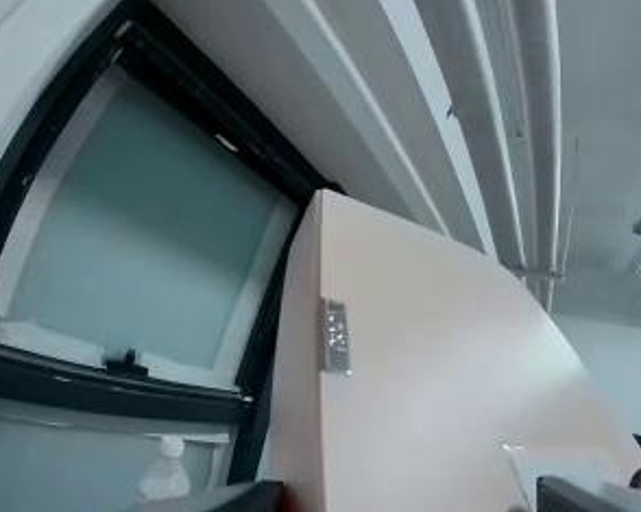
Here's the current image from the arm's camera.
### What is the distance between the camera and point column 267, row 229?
123.2 centimeters.

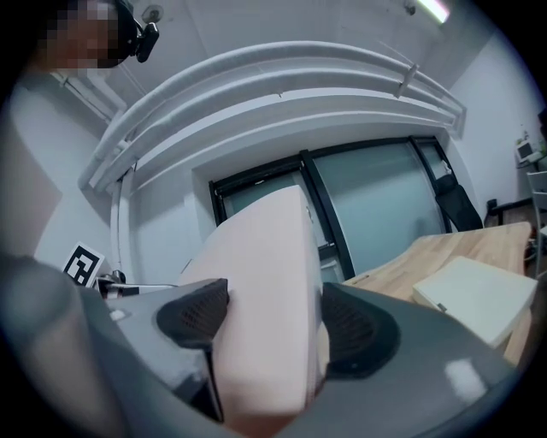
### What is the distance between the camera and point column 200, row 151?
92.1 centimeters.

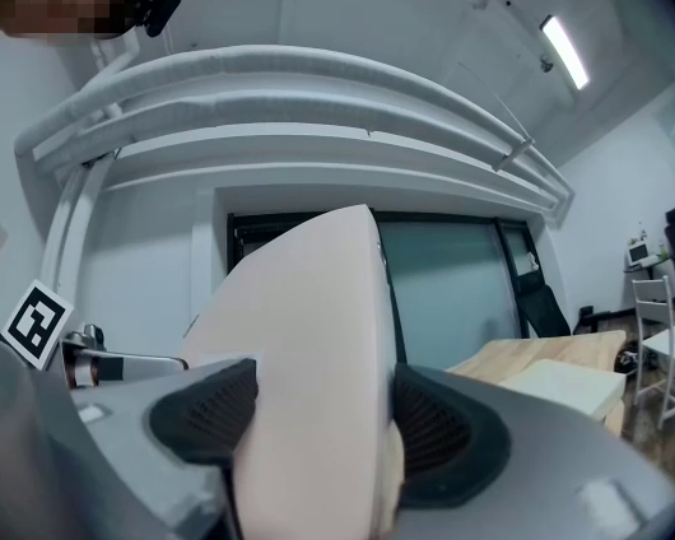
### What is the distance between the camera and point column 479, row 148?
108.5 centimeters.

